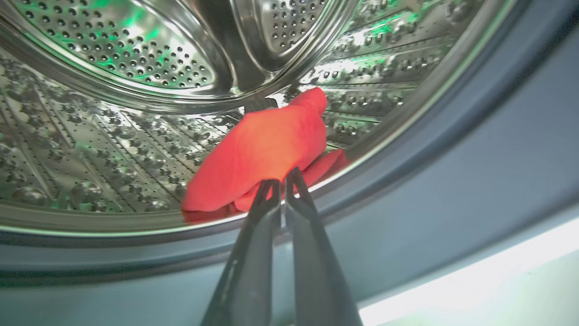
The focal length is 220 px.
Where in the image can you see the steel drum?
(91, 150)

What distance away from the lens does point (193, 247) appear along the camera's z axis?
137 millimetres

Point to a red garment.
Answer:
(262, 145)
